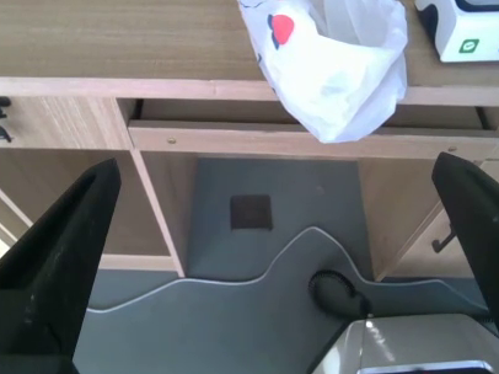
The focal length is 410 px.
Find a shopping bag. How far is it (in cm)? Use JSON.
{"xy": [328, 49], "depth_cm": 32.7}
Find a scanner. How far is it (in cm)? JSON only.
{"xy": [477, 7], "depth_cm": 41.6}
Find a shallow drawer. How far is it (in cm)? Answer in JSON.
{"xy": [212, 124], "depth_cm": 53.3}
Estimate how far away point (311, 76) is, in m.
0.35
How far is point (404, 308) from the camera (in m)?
0.99
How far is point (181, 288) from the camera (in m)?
1.03
